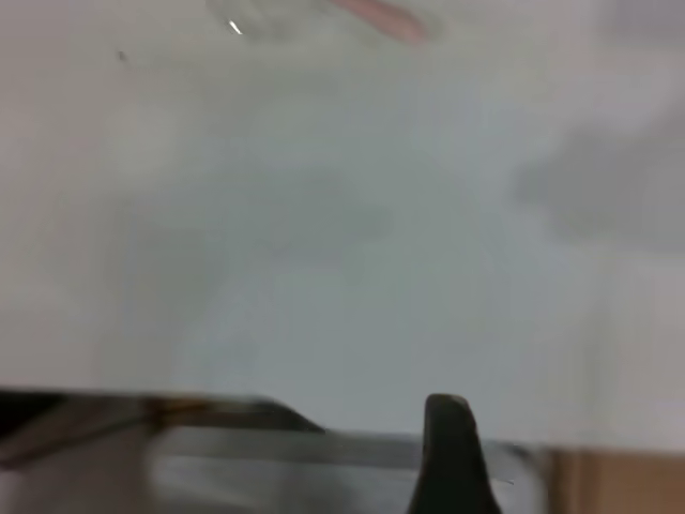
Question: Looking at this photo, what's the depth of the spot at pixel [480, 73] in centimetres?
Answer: 35.9 centimeters.

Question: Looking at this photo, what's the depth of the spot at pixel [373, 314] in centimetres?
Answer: 42.1 centimeters.

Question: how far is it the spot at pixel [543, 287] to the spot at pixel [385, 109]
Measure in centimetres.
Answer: 14.0 centimeters.

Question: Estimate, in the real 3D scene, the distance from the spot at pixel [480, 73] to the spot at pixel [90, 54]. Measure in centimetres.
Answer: 24.8 centimeters.

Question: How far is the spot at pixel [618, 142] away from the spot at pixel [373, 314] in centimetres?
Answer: 17.5 centimeters.

